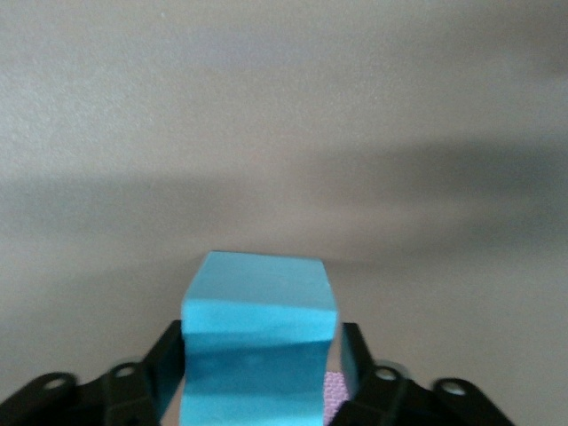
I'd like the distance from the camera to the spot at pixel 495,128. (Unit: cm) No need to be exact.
I'd say 18 centimetres.
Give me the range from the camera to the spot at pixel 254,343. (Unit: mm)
Roughly 129 millimetres from the viewpoint.
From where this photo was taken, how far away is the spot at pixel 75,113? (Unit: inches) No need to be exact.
Estimated at 7 inches.
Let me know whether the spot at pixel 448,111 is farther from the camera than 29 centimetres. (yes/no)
no
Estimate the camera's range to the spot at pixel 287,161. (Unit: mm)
Looks like 176 millimetres.
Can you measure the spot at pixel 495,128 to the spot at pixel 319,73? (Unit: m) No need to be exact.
roughly 0.10 metres
